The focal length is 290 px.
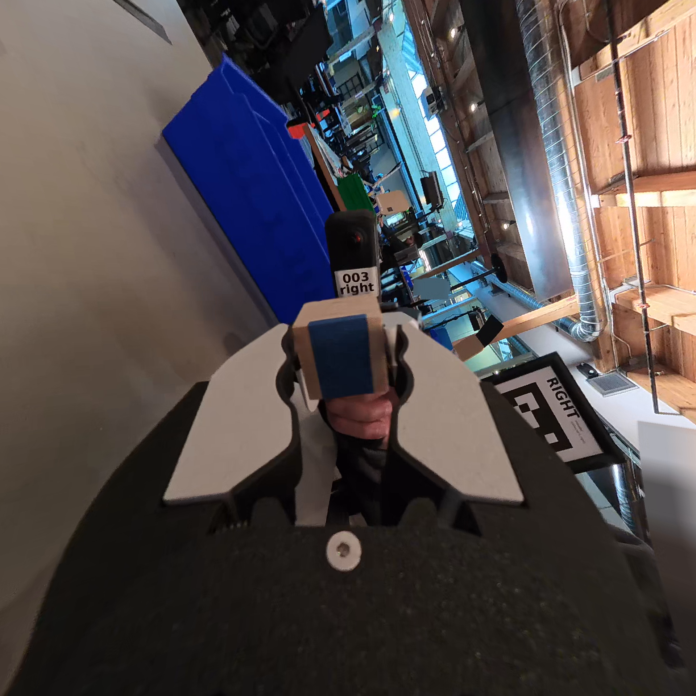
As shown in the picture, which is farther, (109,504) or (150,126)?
(150,126)

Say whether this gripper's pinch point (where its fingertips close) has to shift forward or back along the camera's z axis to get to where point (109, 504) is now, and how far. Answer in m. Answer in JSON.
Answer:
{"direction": "back", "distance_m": 0.084}

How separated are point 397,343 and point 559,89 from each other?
4.060 m

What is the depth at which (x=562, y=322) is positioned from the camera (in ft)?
14.359

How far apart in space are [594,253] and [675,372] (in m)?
1.995

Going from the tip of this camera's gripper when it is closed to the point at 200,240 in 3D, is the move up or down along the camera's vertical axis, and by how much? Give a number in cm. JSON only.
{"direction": "up", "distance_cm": 10.3}

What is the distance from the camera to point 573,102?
281.5 cm

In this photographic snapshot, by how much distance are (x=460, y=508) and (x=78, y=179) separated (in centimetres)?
29.8

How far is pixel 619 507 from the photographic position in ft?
12.586

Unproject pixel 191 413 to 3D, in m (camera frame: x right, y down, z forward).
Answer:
(-0.043, 0.018, 0.080)

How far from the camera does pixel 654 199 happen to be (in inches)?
103.81

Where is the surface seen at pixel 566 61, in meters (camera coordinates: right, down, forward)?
(2.007, -2.634, 2.684)

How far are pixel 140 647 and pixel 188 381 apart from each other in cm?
20.8

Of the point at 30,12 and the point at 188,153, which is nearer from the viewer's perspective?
the point at 30,12

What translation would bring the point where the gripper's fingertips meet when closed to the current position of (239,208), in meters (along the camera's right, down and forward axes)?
(-0.123, -0.150, 0.191)

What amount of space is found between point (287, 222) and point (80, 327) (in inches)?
8.80

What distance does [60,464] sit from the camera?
13.9 centimetres

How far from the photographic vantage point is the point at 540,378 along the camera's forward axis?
676mm

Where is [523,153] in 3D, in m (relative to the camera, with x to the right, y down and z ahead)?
(2.065, -2.286, 3.433)

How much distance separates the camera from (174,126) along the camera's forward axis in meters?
0.307

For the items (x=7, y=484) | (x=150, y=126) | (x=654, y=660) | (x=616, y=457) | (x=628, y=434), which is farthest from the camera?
(x=628, y=434)

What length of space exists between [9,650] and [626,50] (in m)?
4.018

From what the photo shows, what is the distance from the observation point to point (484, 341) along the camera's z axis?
2520mm

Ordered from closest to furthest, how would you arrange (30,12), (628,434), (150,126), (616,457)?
1. (30,12)
2. (150,126)
3. (616,457)
4. (628,434)

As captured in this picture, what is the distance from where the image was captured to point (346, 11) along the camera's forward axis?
497.8 centimetres

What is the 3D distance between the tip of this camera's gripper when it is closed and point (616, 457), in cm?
72.4

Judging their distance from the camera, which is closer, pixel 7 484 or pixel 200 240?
pixel 7 484
